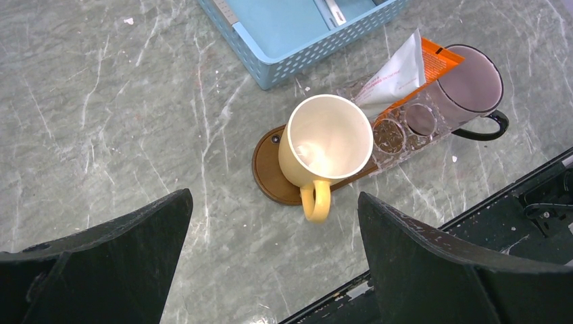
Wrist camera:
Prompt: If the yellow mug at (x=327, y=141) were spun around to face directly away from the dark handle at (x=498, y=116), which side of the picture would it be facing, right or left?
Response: Left

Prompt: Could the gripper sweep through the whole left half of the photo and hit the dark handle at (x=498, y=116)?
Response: No

